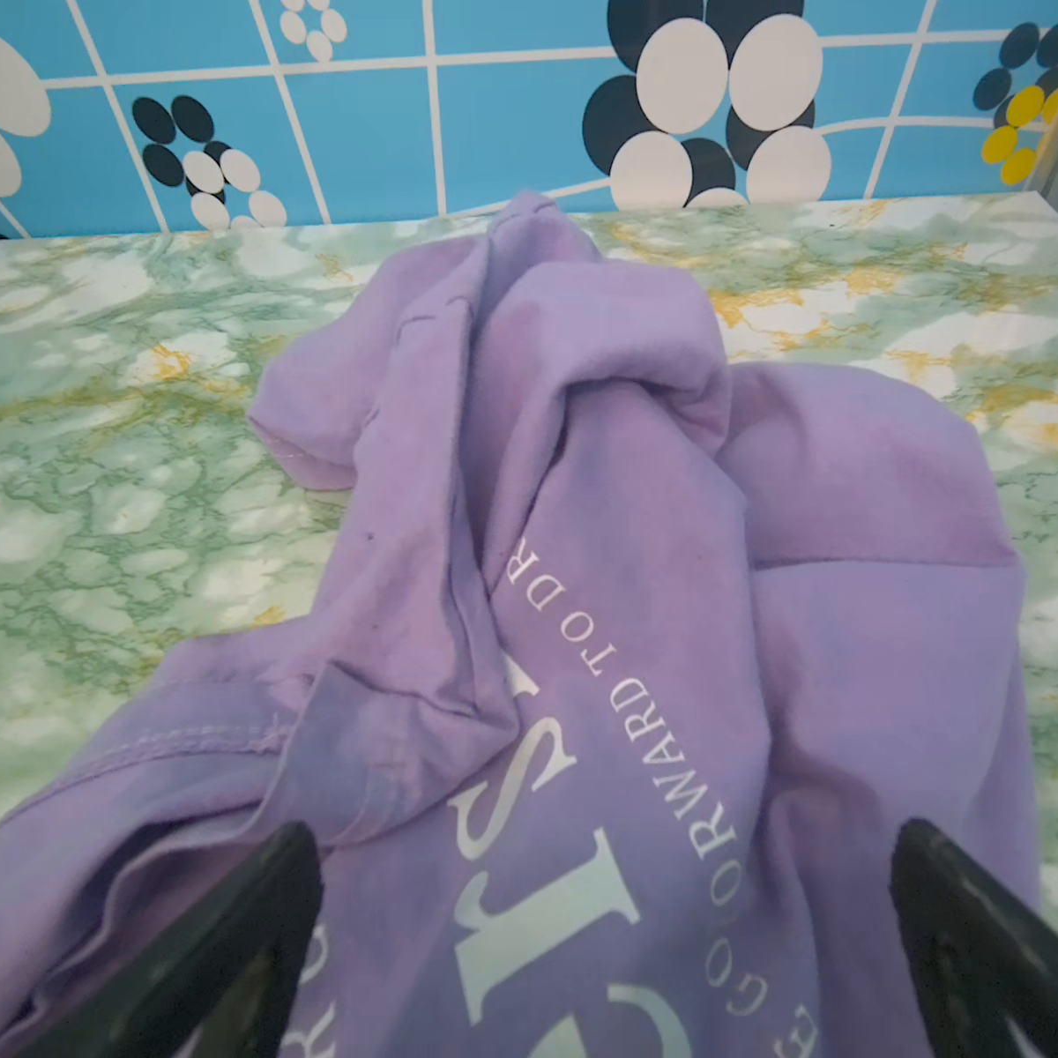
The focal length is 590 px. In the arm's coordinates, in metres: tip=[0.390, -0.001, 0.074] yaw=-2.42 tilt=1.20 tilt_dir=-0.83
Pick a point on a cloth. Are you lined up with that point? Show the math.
Cloth: at (652, 655)
Going straight down, the gripper lands at: (598, 882)
Offset right in the image ≈ 0.013 m
Offset up in the image ≈ 0.046 m
Image right, in the arm's axes = (cos(yaw), sin(yaw)) = (cos(-2.42), sin(-2.42)) = (-0.751, -0.661)
Image up, in the arm's axes = (-sin(yaw), cos(yaw)) = (0.661, -0.751)
Move = offset right * image right + offset up * image up = 0.013 * (-0.751, -0.661) + 0.046 * (0.661, -0.751) = (0.021, -0.043) m
Goal = tip + move = (0.390, -0.001) + (0.021, -0.043) = (0.411, -0.044) m
Distance to move = sqrt(0.021^2 + (-0.043)^2) = 0.048 m
Lined up (within 0.02 m)? 0.048 >= 0.02, so no
